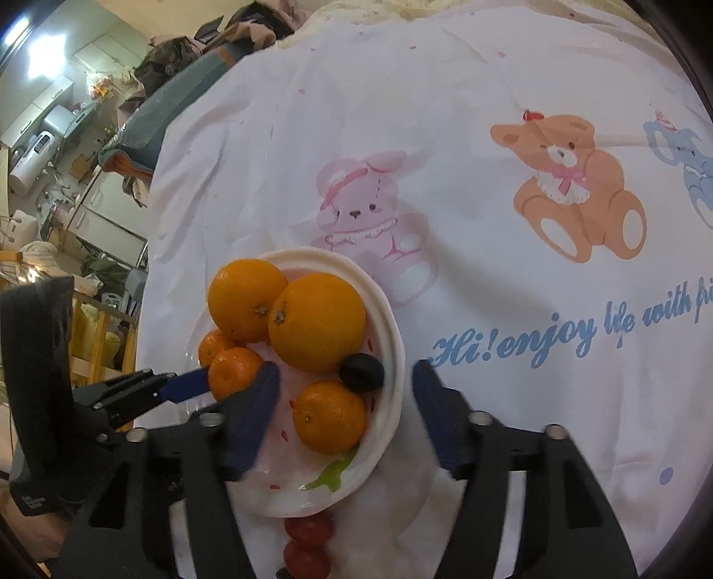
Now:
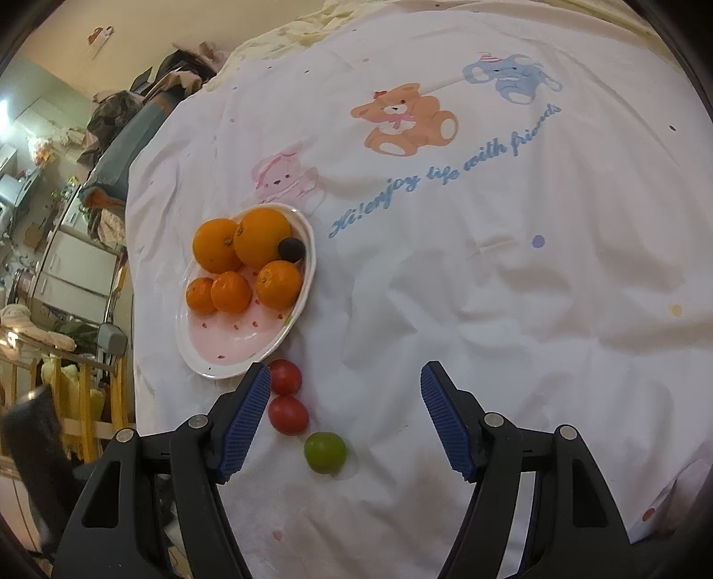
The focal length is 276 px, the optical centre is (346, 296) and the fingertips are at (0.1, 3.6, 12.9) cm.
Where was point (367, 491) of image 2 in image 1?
out of view
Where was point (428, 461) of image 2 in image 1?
out of view
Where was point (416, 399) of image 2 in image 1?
out of view
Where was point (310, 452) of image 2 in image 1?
out of view
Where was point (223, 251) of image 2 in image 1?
[251, 323]
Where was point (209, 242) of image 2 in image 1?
[231, 303]
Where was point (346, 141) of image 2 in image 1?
[482, 181]
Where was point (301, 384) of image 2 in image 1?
[331, 535]
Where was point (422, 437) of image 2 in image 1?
out of view
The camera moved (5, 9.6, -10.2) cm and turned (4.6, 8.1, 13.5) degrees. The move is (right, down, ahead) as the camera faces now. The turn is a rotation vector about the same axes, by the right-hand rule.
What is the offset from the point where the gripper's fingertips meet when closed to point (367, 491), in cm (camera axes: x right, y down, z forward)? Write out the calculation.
Match in image 1: out of view, so can't triangulate
Estimated depth ≈ 14.9 cm
Right of the camera ≈ 1.4 cm
Down from the camera ≈ 12.9 cm
From the fingertips = (right, down, depth) − fingertips = (1.4, 12.9, 14.9) − (0.1, 3.6, 12.9) = (1.3, 9.3, 2.0) cm
Between the fingers? no
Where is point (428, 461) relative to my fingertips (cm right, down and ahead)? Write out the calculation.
Match in image 1: out of view, so can't triangulate
Estimated depth ≈ 14.1 cm
Right of the camera ≈ 5.0 cm
Down from the camera ≈ 10.1 cm
From the fingertips = (right, down, depth) − fingertips = (5.0, 10.1, 14.1) − (0.1, 3.6, 12.9) = (4.9, 6.5, 1.2) cm
Between the fingers? no
